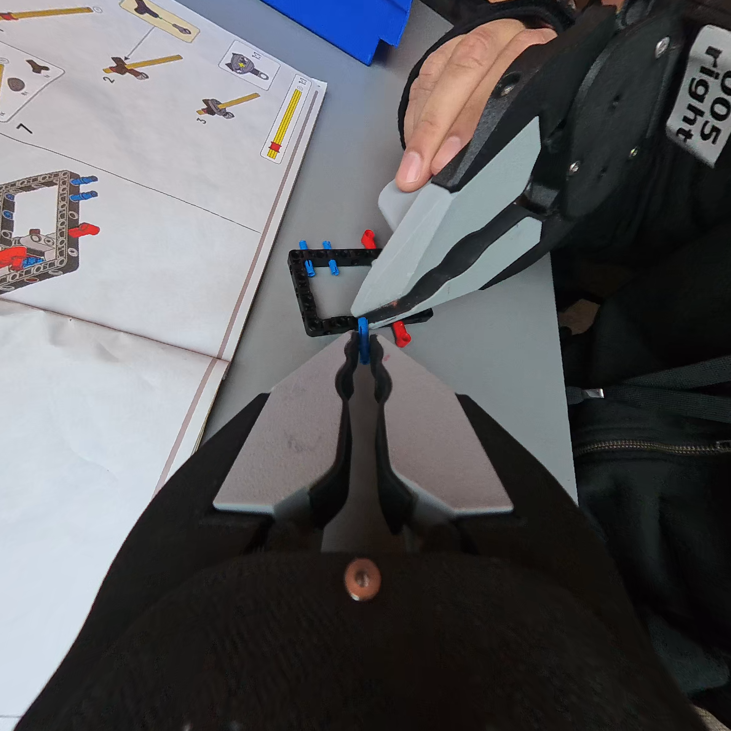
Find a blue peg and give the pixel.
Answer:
(363, 345)

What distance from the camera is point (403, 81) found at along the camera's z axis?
32.3 centimetres

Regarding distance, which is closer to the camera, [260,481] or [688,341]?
[260,481]

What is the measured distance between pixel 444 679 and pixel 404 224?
13.7cm

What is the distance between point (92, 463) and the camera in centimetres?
11.8

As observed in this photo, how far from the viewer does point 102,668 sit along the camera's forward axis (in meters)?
0.041

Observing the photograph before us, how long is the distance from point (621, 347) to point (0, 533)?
0.398 metres

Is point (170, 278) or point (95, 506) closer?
point (95, 506)

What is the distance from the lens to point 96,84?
0.179m

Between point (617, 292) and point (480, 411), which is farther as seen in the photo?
point (617, 292)

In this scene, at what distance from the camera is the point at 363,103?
0.281 m

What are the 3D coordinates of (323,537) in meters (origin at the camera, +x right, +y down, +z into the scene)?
(-0.020, 0.082, 0.146)

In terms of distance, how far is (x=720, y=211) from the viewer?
0.251m

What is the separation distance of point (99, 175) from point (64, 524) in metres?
0.167

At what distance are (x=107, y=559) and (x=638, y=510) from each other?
0.311 m

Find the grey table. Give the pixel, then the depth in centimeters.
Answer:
(494,356), 23.4 centimeters

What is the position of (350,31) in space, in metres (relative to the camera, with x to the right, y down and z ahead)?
(-0.014, -0.307, 0.282)

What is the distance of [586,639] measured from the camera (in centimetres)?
4.4

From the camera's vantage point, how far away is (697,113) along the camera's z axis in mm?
124
